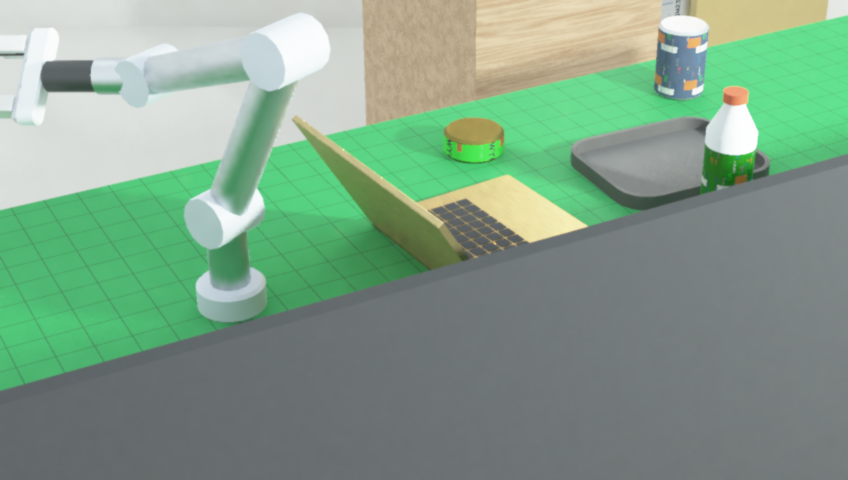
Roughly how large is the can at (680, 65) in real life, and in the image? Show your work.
Real size ≈ 12.5 cm
Endpoints: (678, 100), (684, 16)
Size in pixels = √((684 − 678)² + (100 − 16)²) = 84 px
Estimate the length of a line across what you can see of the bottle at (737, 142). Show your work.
Real size ≈ 6.1 cm
Endpoints: (705, 139), (755, 144)
Size in pixels = √((755 − 705)² + (144 − 139)²) = 50 px
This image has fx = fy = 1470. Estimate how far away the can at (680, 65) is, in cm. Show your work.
Distance = focal length × real size ÷ size in pixels = 1470 × 12.5 ÷ 84 = 218.8 cm
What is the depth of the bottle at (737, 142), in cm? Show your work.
Distance = focal length × real size ÷ size in pixels = 1470 × 6.1 ÷ 50 = 179.3 cm
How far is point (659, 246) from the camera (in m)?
1.468
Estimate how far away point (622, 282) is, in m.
1.466
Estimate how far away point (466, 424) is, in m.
1.449
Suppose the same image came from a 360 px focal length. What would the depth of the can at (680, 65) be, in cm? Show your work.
Distance = focal length × real size ÷ size in pixels = 360 × 12.5 ÷ 84 = 53.6 cm
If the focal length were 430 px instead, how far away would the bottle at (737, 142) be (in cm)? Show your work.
Distance = focal length × real size ÷ size in pixels = 430 × 6.1 ÷ 50 = 52.5 cm
